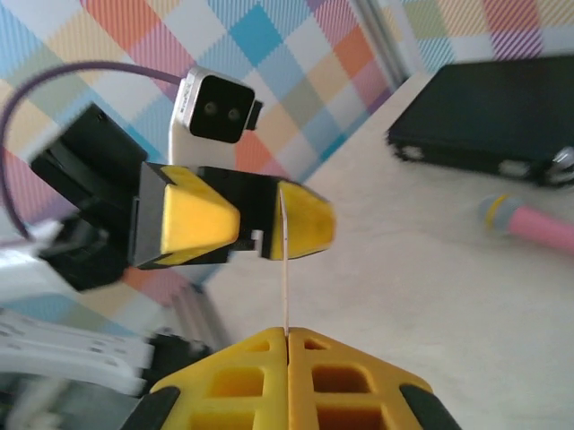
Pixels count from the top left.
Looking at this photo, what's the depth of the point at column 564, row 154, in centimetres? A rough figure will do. Maybe 41 centimetres.
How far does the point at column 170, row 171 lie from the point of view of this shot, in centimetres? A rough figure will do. Its depth is about 19 centimetres.
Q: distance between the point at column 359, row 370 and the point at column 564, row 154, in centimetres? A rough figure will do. 47 centimetres or so.
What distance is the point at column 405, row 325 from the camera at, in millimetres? Roughly 461 millimetres from the viewpoint.
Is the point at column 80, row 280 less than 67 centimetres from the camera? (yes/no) yes
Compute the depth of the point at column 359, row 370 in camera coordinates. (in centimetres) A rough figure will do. The point at column 359, row 370 sits about 7 centimetres away.
